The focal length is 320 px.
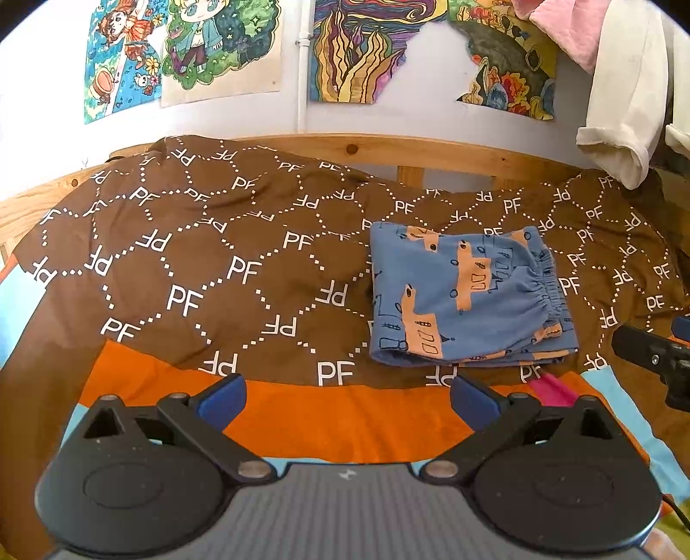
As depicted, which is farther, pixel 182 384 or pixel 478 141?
pixel 478 141

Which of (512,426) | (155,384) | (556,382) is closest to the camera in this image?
(512,426)

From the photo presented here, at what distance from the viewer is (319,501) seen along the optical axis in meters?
0.051

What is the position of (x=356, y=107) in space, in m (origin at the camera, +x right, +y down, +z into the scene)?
(0.017, -0.371, 0.540)

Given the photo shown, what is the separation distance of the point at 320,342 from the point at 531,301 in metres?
0.218

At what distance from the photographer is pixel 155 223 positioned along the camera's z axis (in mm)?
294

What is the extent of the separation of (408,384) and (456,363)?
4.8 centimetres

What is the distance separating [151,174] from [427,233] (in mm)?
358

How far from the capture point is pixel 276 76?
1.637 feet

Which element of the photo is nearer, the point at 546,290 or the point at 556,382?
the point at 556,382

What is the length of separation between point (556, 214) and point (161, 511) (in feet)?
1.960

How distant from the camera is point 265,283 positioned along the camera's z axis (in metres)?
0.325

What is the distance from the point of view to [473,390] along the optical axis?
0.113 meters

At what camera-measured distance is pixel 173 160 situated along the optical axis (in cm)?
35.4

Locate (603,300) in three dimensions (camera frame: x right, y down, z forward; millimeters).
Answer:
(334, 3, 319)

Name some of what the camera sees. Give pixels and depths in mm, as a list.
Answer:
- brown blanket (216,267): 306 mm
- folded blue pants (468,297): 301 mm
- white wall (431,86): 517 mm

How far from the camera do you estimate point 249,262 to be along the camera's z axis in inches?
12.85

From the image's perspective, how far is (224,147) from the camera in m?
0.434
